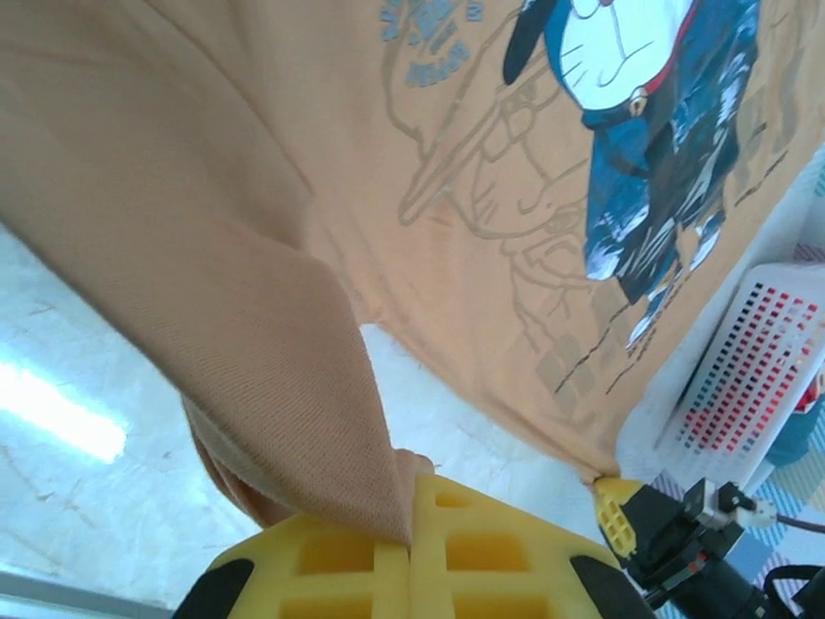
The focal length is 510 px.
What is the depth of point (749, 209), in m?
0.476
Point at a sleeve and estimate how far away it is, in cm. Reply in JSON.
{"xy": [150, 187], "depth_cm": 13.2}
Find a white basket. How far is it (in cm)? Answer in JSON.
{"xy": [763, 360], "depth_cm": 54.0}
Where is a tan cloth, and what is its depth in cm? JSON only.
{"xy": [204, 151], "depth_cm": 14.4}
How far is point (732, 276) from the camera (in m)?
0.542
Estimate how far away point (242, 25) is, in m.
0.136
